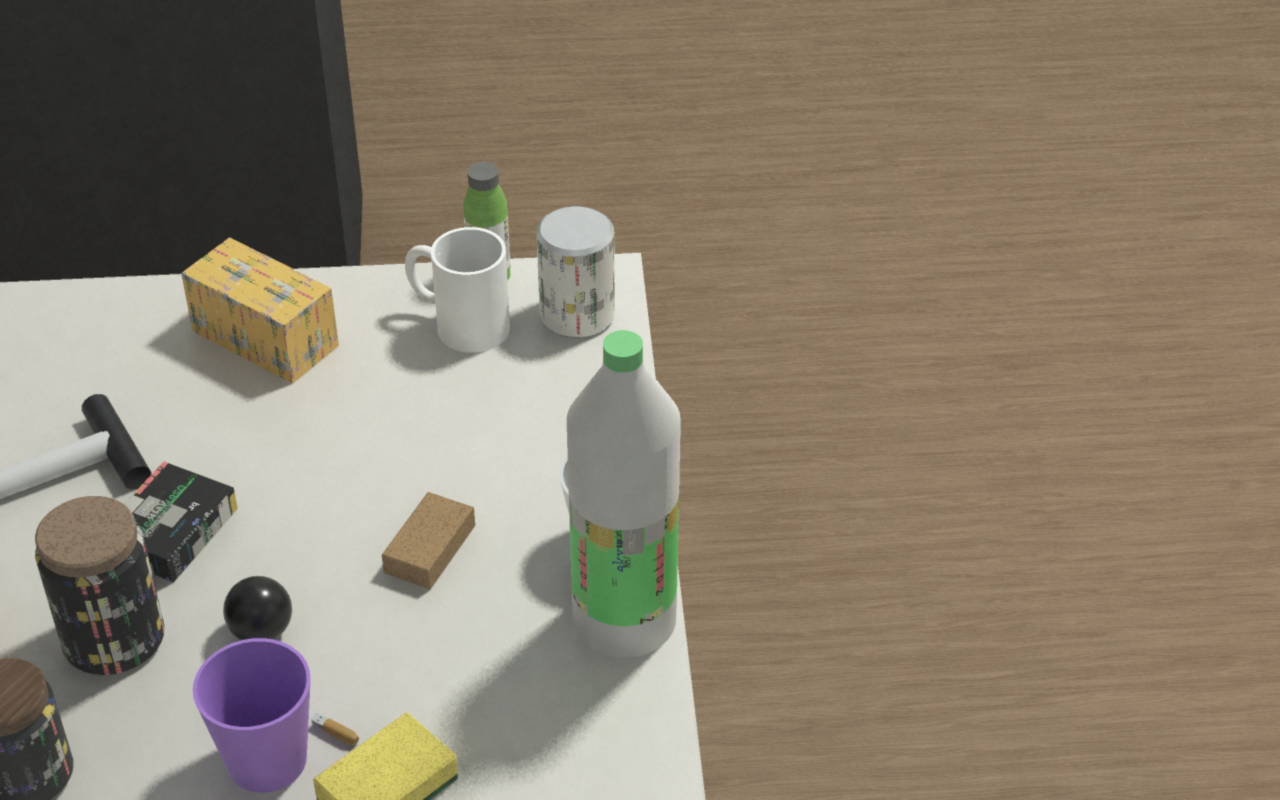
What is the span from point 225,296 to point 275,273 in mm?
54

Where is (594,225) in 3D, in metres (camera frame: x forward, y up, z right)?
(1.962, 0.166, -0.043)

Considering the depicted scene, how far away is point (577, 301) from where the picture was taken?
1.974 meters

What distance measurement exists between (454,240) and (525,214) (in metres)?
1.668

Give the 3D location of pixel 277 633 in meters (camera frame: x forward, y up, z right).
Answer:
(1.709, -0.193, -0.300)

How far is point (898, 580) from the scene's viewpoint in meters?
3.015

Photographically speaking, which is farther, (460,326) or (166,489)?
(460,326)

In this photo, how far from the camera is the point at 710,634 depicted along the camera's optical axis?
294.0cm

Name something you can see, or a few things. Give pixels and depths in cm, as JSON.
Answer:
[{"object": "bottle", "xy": [623, 504], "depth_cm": 159.4}, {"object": "can", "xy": [576, 271], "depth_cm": 194.8}]

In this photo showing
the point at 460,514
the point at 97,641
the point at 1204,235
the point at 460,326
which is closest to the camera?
the point at 97,641

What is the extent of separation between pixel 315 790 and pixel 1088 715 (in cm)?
151.4

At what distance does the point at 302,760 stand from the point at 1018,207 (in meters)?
2.323

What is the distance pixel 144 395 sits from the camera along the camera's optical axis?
1951mm

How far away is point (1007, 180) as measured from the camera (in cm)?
371.3

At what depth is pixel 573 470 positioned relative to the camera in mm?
1601

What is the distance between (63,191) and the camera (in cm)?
313.2

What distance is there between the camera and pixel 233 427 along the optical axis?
6.297 feet
